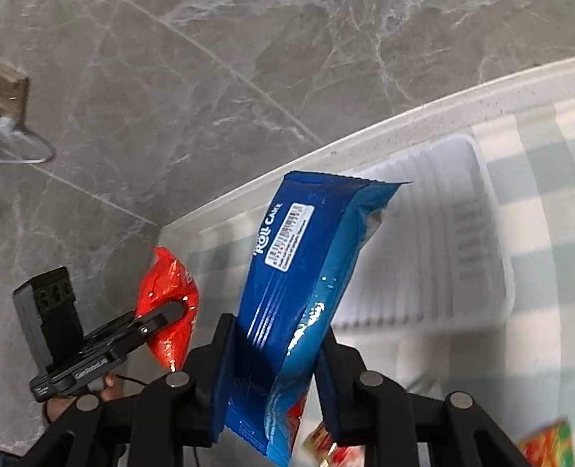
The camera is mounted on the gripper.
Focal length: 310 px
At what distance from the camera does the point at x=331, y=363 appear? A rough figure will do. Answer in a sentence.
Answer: I'd estimate 9 centimetres.
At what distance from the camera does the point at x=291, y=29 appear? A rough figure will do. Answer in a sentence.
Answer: I'd estimate 23 centimetres.
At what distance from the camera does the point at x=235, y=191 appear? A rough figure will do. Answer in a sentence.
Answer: I'd estimate 50 centimetres.
